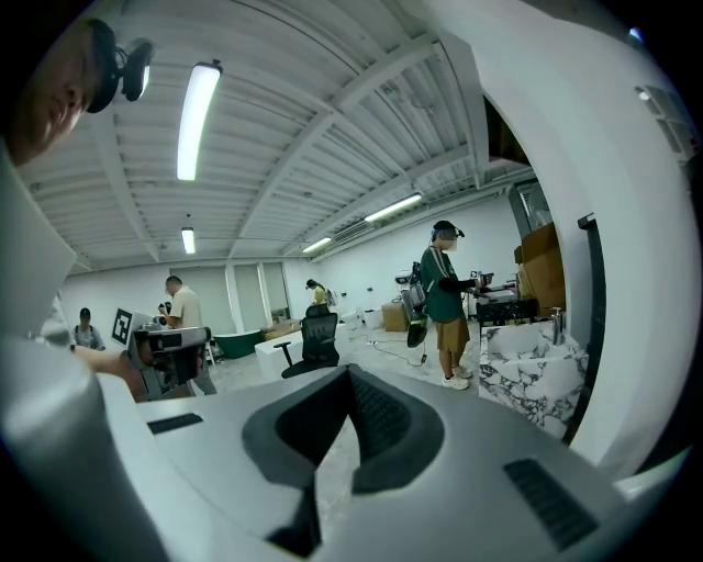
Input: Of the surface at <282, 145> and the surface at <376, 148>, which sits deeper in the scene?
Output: Out of the surface at <282, 145> and the surface at <376, 148>, the one further from the camera is the surface at <376, 148>.
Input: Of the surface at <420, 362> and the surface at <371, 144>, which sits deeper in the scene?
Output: Out of the surface at <420, 362> and the surface at <371, 144>, the one further from the camera is the surface at <420, 362>.
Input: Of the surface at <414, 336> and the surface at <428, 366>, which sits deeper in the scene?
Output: Out of the surface at <414, 336> and the surface at <428, 366>, the one further from the camera is the surface at <428, 366>.
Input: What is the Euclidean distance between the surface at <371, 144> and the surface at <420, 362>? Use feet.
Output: Going straight from the surface at <371, 144> to the surface at <420, 362> covers 9.6 ft.
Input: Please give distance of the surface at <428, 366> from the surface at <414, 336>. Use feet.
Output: The distance of the surface at <428, 366> from the surface at <414, 336> is about 2.3 ft.
